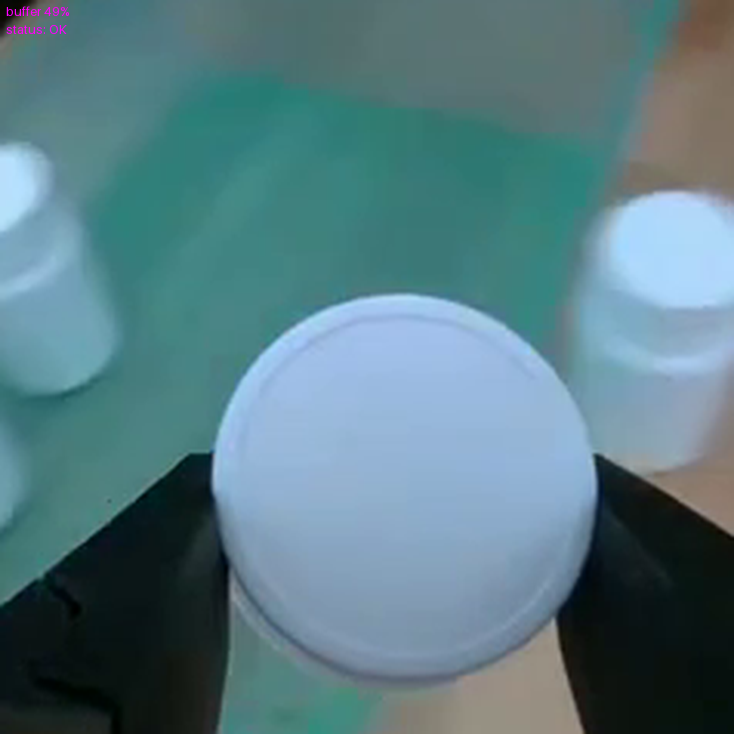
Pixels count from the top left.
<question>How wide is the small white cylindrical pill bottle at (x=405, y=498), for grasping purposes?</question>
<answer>0.035 m</answer>
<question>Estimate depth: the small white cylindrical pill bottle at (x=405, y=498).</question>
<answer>0.092 m</answer>
